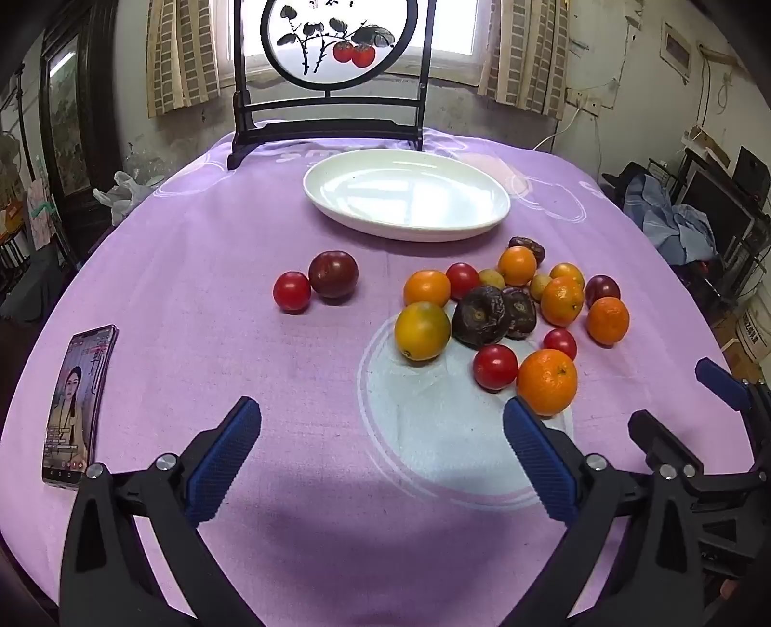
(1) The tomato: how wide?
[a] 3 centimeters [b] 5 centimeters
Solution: [a]
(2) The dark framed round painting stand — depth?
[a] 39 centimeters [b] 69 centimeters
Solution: [a]
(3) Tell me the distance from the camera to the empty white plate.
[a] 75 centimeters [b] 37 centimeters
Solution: [b]
